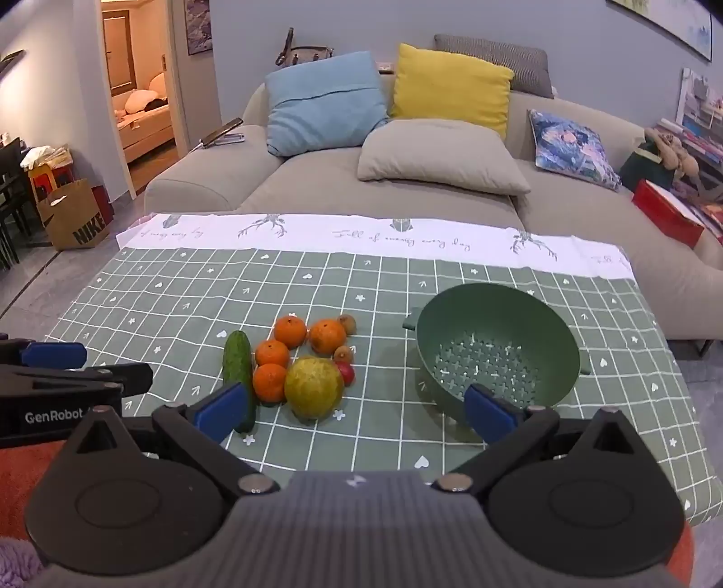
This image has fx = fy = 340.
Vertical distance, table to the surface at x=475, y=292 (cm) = 7.0
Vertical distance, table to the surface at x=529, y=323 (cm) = 4.6
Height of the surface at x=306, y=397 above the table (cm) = 4.8
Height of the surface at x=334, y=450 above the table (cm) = 0.0
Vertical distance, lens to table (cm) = 34.3
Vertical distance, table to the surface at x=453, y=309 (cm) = 5.4
